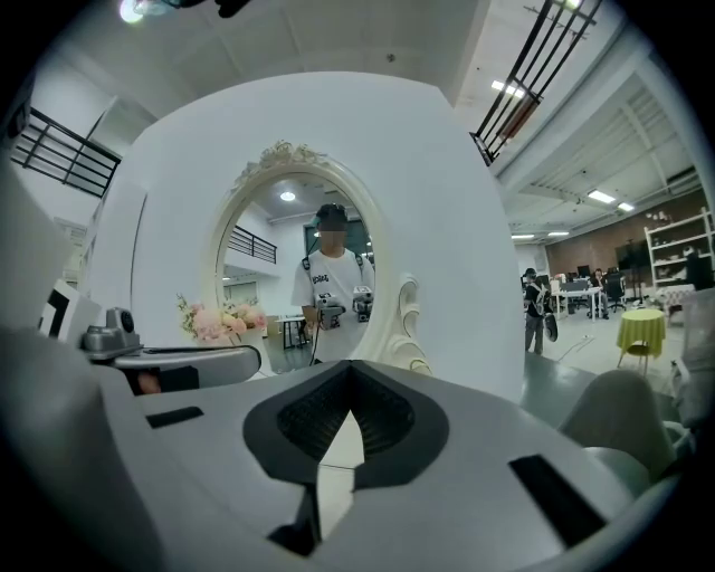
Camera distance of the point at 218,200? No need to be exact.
17 inches
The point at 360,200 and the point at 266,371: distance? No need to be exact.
20 inches
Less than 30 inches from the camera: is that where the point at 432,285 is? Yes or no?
yes
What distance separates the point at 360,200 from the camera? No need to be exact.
14 inches
